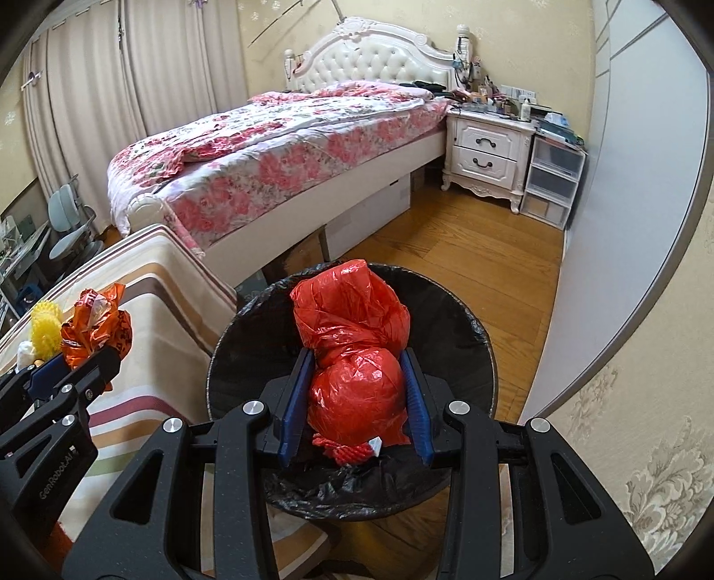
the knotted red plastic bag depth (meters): 0.10
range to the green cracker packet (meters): not in view
